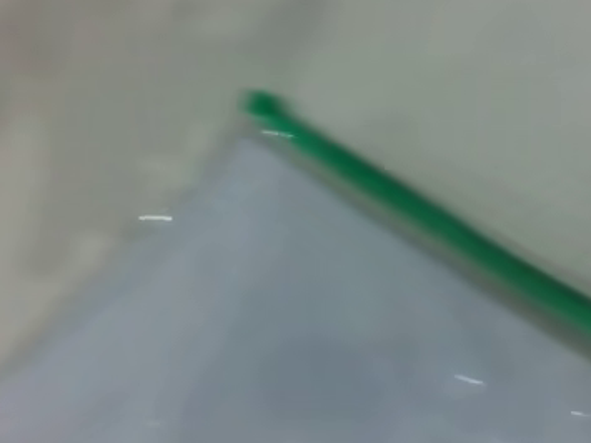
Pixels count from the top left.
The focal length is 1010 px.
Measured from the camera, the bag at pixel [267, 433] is 33.0 centimetres away.
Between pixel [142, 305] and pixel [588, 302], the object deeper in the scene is pixel [142, 305].
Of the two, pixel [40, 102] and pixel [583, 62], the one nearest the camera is pixel [583, 62].
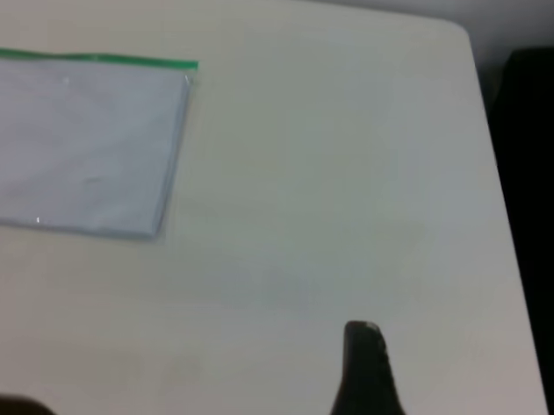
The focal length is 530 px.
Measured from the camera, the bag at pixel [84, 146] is 56.2 centimetres away.
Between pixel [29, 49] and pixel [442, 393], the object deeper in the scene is pixel [29, 49].
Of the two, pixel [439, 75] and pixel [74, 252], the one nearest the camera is pixel [74, 252].
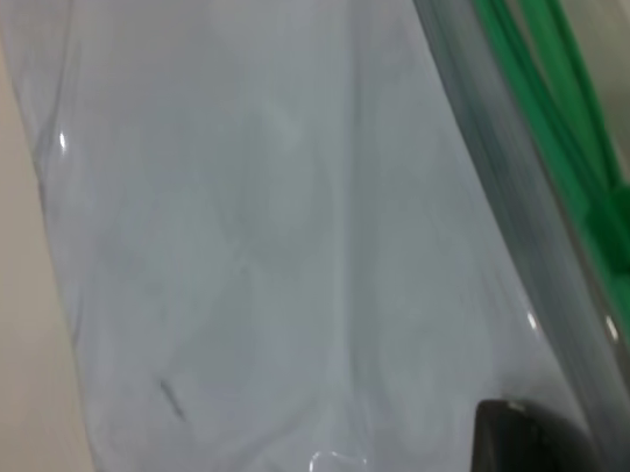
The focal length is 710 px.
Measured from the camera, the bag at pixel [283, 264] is 19.3 centimetres away.
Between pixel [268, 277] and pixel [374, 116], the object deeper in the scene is pixel [268, 277].
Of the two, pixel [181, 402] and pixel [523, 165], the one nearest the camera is pixel [523, 165].
